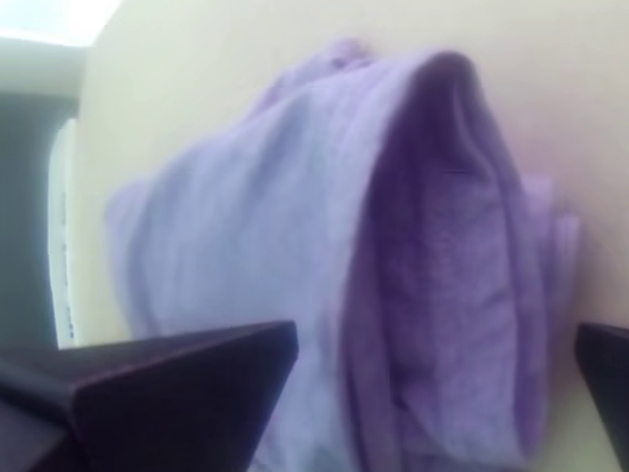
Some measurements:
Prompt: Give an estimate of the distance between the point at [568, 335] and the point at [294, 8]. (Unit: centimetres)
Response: 19.2

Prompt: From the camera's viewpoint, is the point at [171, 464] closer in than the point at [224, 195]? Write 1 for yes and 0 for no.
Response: 1

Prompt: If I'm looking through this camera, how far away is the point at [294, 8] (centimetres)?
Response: 20.6

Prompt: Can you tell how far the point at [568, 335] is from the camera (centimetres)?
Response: 11.1

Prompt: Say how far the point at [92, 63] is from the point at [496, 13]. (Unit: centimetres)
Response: 68.8

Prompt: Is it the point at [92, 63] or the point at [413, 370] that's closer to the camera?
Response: point at [413, 370]

